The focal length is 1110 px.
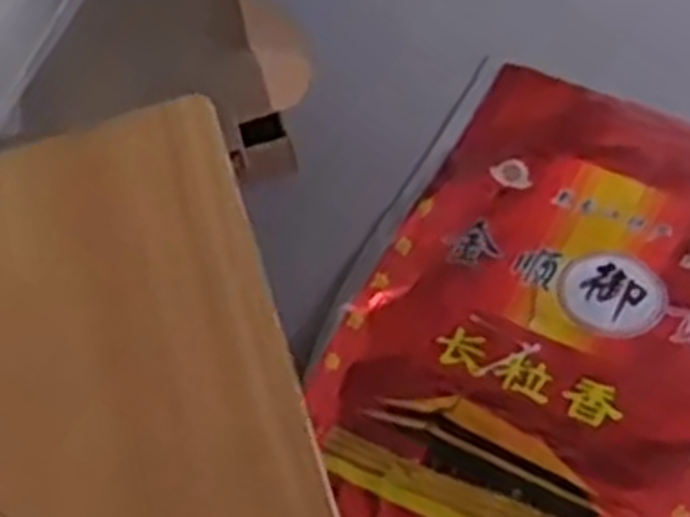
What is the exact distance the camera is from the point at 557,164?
1.336 meters

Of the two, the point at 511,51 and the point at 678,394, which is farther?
the point at 511,51

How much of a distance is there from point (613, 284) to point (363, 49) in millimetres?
582

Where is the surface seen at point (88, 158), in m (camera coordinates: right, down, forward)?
(-0.168, -0.065, 0.721)

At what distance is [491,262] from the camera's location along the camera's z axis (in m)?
1.283

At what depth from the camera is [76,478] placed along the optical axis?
0.621m

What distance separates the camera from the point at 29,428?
63.8 centimetres

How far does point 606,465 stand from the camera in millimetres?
1115

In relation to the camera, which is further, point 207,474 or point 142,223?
point 142,223

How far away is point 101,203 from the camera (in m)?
0.700

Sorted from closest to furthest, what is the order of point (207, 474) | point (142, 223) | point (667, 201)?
point (207, 474) → point (142, 223) → point (667, 201)

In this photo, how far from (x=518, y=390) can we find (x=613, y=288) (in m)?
0.164

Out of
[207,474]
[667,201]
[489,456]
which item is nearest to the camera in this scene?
[207,474]

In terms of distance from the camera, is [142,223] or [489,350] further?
[489,350]

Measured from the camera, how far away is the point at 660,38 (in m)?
1.485

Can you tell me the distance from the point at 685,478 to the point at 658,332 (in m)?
0.172

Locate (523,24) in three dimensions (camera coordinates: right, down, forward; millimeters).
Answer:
(243, -320, 1539)

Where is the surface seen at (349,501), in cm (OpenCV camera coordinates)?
(0.4, 25.5, 115.6)

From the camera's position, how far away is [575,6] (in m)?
1.510

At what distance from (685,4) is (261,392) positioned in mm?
1049

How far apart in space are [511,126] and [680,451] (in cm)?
44.7

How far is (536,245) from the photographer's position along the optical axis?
1.289 m

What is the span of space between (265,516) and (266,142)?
779 millimetres
